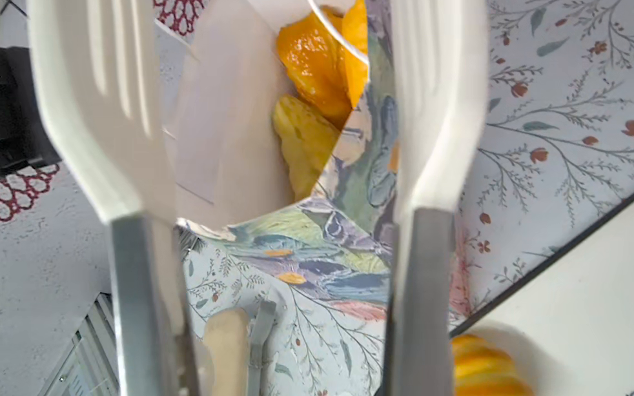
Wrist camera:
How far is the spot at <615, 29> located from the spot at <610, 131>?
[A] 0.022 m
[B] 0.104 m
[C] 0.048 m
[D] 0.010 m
[B] 0.104 m
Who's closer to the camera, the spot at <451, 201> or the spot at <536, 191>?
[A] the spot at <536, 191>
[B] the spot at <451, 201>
[B] the spot at <451, 201>
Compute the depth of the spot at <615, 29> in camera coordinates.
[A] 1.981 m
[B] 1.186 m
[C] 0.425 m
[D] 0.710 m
[C] 0.425 m
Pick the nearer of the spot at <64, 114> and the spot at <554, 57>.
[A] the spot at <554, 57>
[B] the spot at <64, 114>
[B] the spot at <64, 114>
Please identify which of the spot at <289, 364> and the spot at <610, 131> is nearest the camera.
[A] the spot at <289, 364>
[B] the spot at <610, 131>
[B] the spot at <610, 131>
